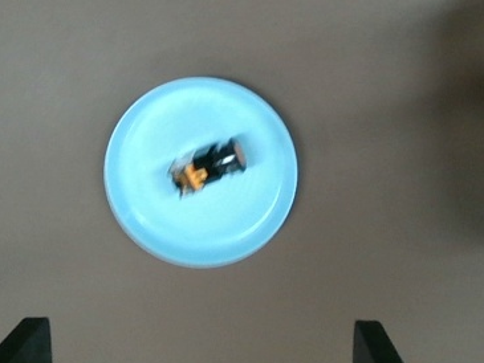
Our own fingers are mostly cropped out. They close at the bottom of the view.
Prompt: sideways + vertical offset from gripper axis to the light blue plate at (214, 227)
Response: 1.1 centimeters left, 4.3 centimeters down

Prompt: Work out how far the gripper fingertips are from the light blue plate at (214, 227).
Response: 35.8 centimeters

